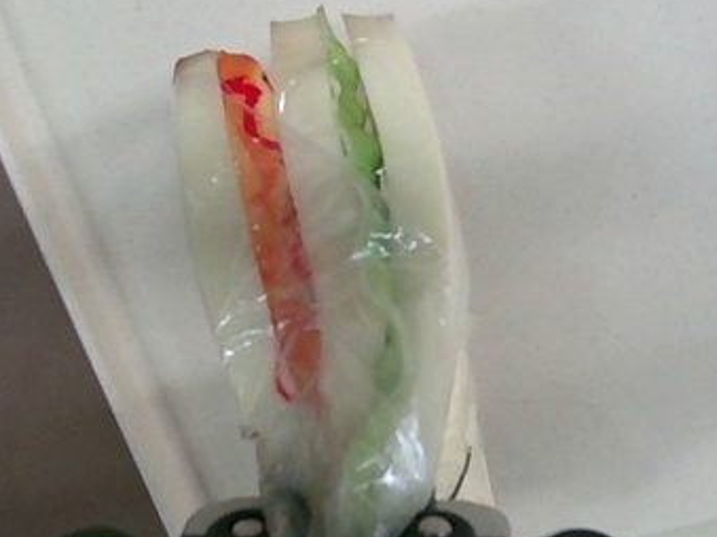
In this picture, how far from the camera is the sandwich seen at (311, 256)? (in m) 0.152 m
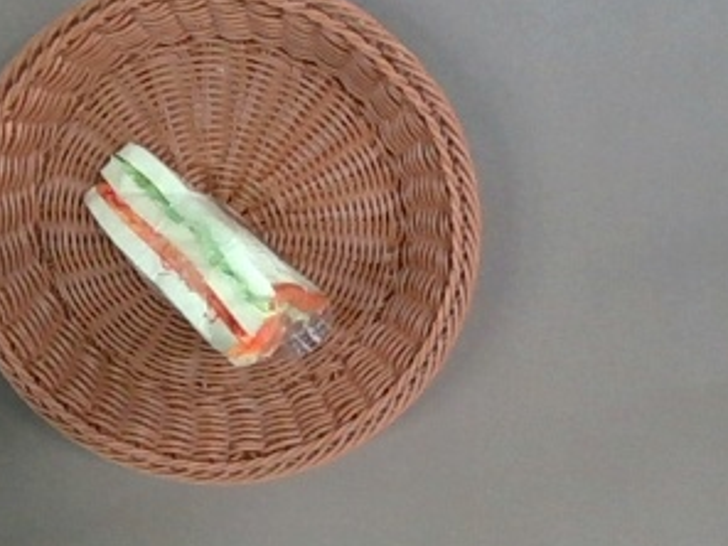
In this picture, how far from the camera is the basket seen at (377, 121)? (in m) 0.552 m
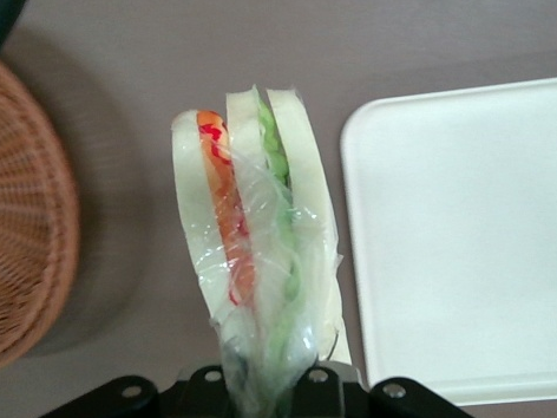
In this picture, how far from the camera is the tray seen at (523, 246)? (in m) 0.353 m
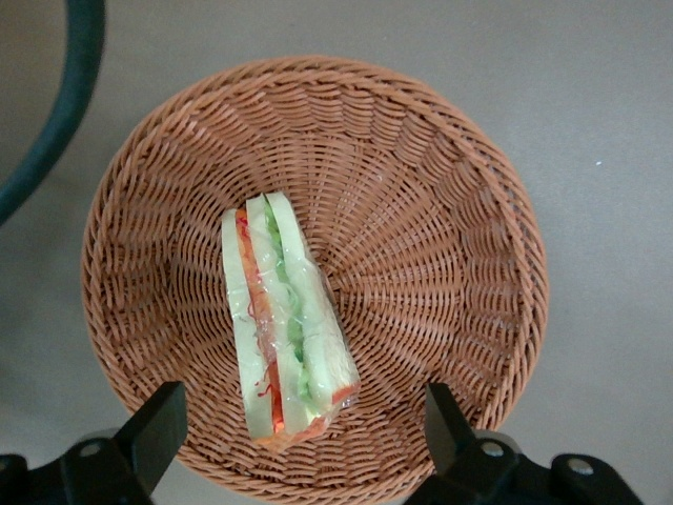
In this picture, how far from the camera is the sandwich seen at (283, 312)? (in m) 0.217 m
